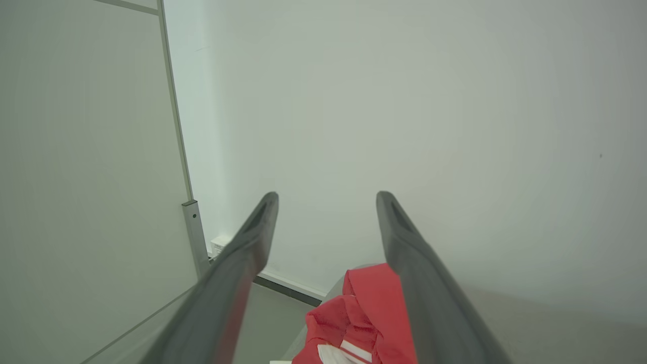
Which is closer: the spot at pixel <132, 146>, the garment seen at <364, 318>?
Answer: The garment seen at <364, 318>
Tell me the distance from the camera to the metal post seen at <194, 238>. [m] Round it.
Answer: 0.80 metres
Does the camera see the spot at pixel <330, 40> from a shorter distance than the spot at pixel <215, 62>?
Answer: Yes
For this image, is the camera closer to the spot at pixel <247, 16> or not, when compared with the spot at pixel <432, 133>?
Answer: No
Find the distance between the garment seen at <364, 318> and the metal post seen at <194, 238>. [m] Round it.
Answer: 0.68 metres
